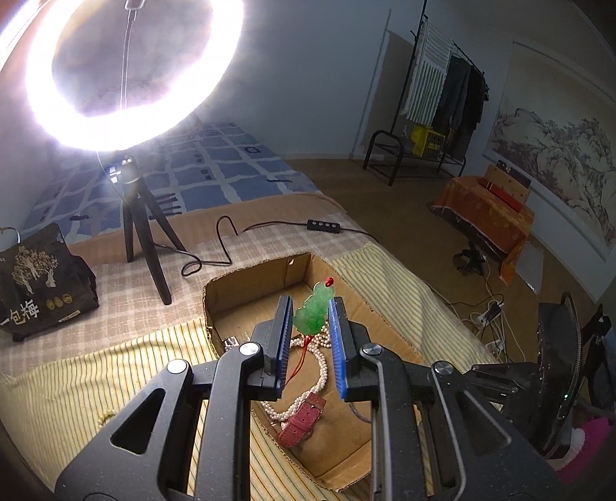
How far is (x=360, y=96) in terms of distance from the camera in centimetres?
173.0

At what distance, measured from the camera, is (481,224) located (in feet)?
4.15

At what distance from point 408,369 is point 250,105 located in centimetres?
168.4

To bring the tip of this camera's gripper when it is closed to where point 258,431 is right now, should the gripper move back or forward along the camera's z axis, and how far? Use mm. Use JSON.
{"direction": "forward", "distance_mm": 59}

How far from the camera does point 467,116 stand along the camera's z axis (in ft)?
5.57

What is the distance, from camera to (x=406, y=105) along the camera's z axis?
59.00 inches

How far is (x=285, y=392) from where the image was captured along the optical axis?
9.04 inches

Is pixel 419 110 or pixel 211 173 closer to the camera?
pixel 211 173

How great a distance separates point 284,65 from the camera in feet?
4.22

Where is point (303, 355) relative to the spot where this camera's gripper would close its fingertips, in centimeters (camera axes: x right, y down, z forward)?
(-0.5, 9.9, 13.4)

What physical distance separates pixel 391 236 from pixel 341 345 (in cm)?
119.5

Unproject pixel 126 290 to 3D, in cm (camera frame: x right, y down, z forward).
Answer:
(-28.3, 7.2, 28.4)

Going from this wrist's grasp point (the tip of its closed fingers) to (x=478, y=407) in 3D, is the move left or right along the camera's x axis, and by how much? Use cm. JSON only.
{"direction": "right", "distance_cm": 5.0}

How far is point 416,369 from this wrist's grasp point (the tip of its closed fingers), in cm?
7.3

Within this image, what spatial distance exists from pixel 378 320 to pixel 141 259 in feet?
1.27

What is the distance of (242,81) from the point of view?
122.7cm

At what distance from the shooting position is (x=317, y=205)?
1.919 ft

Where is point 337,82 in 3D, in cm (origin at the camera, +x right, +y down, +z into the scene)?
(22.6, -126.9, 155.0)

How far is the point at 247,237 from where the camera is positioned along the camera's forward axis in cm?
43.6

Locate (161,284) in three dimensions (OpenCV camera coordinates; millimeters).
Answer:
(-210, 58, 290)

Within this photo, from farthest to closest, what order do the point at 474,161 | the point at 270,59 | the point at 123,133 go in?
the point at 474,161, the point at 270,59, the point at 123,133

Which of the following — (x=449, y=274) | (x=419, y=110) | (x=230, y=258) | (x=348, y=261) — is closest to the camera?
(x=230, y=258)

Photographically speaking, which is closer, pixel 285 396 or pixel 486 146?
pixel 285 396

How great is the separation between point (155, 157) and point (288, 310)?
905 mm

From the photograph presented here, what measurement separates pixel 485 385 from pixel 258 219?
0.47 metres

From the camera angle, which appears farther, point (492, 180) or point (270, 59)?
point (492, 180)

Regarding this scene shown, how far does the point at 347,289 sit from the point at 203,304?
17.6 centimetres
